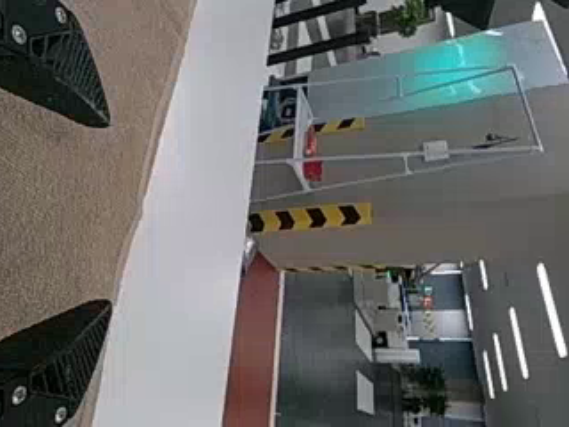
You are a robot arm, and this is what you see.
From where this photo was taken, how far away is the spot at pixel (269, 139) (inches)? 102.0 in
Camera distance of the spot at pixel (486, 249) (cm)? 240.6 cm
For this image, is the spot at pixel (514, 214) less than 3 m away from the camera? Yes
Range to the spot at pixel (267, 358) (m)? 2.700 m
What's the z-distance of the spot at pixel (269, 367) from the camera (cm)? 273.0 cm
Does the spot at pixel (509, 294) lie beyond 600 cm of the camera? Yes
